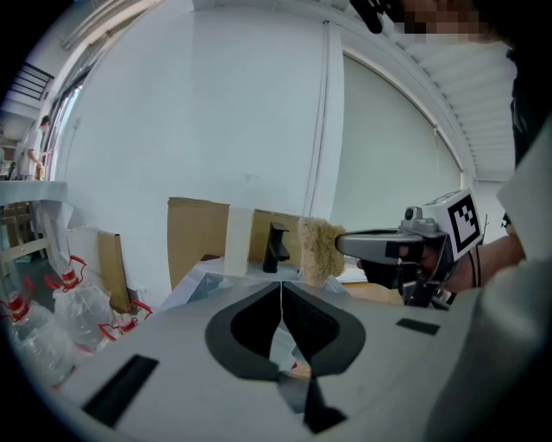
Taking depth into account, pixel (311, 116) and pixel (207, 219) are 658 mm apart.
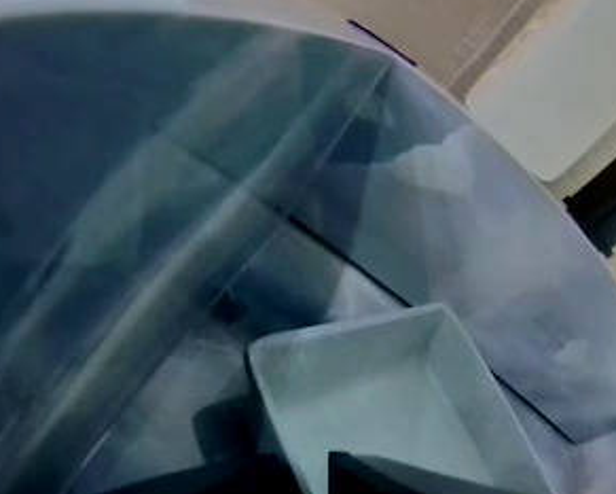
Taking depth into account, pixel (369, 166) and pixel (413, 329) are 107 mm apart.
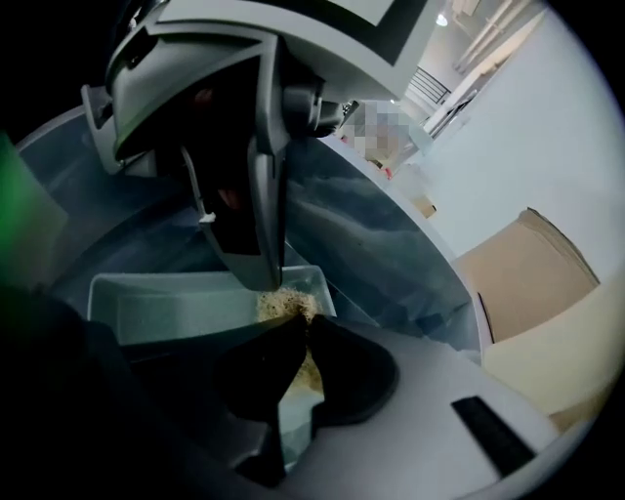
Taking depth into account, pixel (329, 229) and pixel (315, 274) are 48 mm apart.
